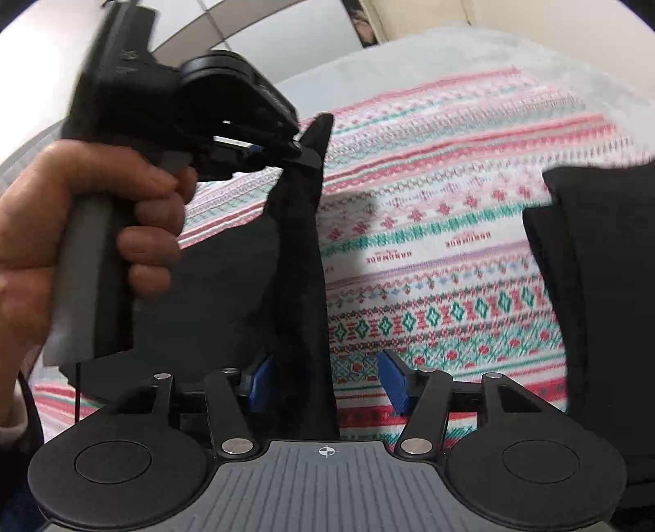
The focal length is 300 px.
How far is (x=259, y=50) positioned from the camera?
1.66m

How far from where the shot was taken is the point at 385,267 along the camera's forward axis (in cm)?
25.8

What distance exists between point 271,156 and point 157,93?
10.4 cm

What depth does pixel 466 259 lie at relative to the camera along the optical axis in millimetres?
228

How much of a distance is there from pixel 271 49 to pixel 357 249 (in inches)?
85.19

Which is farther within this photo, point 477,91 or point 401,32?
point 401,32

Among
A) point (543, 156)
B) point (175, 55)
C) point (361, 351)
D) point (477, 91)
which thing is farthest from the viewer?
point (175, 55)

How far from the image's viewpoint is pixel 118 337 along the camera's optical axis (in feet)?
0.39

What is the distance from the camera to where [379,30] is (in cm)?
163.3

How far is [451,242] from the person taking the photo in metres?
0.24

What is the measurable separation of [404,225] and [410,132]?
0.21 metres

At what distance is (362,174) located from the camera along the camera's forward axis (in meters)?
0.37

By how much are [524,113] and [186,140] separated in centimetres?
43.5

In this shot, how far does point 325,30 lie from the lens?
1.54 m

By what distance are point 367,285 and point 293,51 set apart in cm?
217.0

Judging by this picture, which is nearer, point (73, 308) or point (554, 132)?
point (73, 308)

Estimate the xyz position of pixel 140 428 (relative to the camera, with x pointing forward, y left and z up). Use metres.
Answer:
(0.055, 0.045, -0.034)

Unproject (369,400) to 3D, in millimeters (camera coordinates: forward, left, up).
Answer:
(192, -25, -78)

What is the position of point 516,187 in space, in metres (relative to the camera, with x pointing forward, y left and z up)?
(0.254, -0.184, 0.096)

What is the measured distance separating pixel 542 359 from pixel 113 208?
0.862ft

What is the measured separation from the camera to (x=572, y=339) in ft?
0.50

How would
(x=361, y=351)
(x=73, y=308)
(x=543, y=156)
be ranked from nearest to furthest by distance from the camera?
(x=73, y=308) → (x=361, y=351) → (x=543, y=156)
